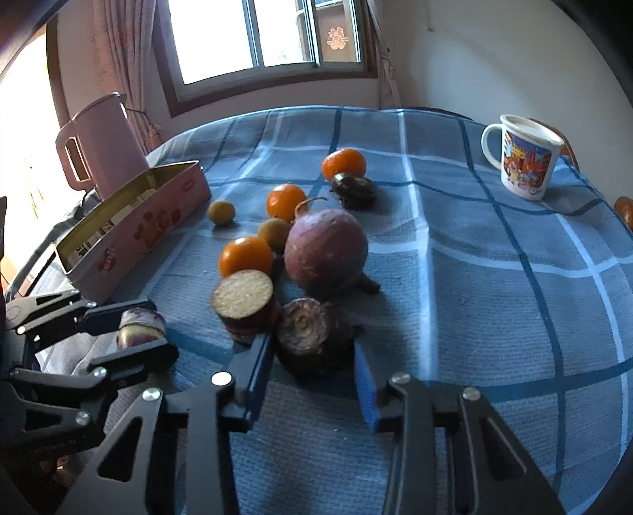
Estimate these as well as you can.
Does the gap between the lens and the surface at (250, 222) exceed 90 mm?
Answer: Yes
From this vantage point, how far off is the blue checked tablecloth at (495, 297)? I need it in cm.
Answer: Estimated at 12.9 cm.
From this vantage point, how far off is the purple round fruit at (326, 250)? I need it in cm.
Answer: Somewhere near 12.0 cm.
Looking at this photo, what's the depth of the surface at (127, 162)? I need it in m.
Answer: The camera is 0.357 m from the surface at (127, 162).
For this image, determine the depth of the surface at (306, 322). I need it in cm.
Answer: 11.1 cm, roughly.
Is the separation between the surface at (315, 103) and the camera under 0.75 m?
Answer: No
